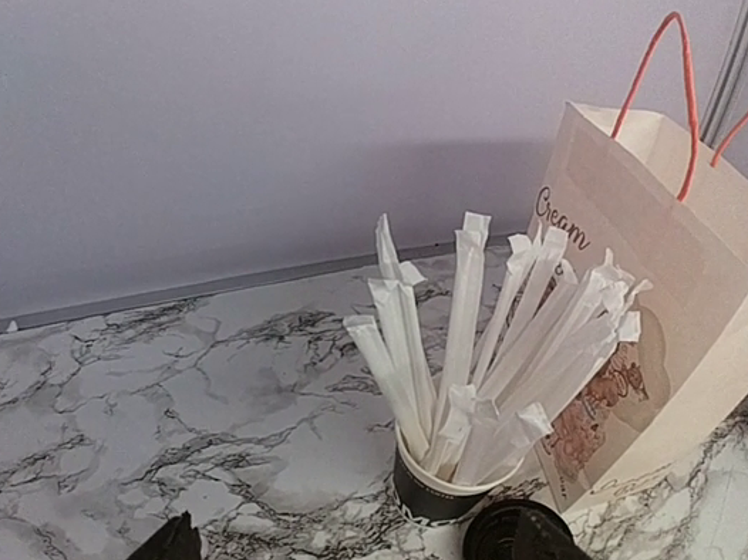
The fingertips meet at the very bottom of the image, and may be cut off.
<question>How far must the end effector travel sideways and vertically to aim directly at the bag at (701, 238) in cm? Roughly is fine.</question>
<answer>right 19, then up 3</answer>
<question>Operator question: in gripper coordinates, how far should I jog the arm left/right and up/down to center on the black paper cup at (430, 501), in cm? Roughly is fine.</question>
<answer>right 5, then down 16</answer>
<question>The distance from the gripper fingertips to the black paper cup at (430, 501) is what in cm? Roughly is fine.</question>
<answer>22</answer>
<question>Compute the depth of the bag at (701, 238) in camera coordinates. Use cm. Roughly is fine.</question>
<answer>21</answer>
